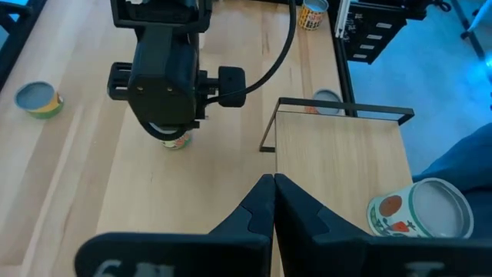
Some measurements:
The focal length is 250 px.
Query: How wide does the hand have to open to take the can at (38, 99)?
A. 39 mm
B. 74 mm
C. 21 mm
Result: B.
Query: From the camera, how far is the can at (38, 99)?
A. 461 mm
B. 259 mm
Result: A.
